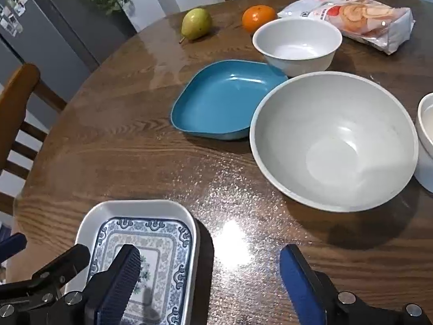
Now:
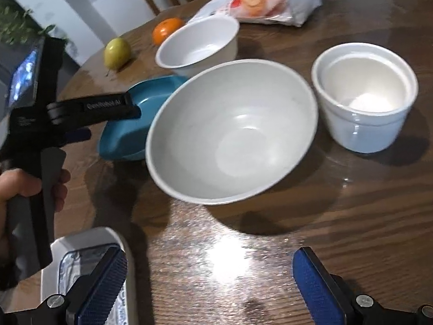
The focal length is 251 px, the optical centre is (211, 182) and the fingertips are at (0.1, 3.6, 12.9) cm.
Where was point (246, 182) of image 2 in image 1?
[335, 192]
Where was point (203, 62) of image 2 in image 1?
[305, 61]
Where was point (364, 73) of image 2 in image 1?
out of view
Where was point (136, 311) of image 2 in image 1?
[192, 296]
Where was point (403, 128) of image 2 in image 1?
out of view
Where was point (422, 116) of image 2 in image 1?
out of view
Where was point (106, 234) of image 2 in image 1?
[169, 209]
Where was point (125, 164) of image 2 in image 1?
[197, 139]
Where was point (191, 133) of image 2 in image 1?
[289, 128]
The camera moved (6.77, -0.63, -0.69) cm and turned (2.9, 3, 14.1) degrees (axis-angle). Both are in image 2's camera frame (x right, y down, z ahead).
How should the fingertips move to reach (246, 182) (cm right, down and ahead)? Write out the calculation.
In image 1: (335, 192)
Lens distortion: too large to triangulate
Depth by eye ≈ 21.7 cm
Right of the camera = (x - centre x) × depth / focal length = (246 - 211) × 21.7 / 251 = 3.0 cm
Down from the camera = (y - centre y) × depth / focal length = (182 - 182) × 21.7 / 251 = 0.0 cm
From the fingertips = (right, down, depth) - fingertips = (3.0, 0.0, 21.7) - (0.1, 3.6, 12.9) = (2.9, -3.6, 8.8) cm
Between the fingers? no
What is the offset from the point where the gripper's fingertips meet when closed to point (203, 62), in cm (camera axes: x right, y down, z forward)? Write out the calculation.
In image 1: (305, 61)
Lens distortion: too large to triangulate
Depth by eye ≈ 26.4 cm
Right of the camera ≈ -0.9 cm
Down from the camera ≈ -13.8 cm
From the fingertips = (right, down, depth) - fingertips = (-0.9, -13.8, 26.4) - (0.1, 3.6, 12.9) = (-1.0, -17.4, 13.5) cm
Between the fingers? no
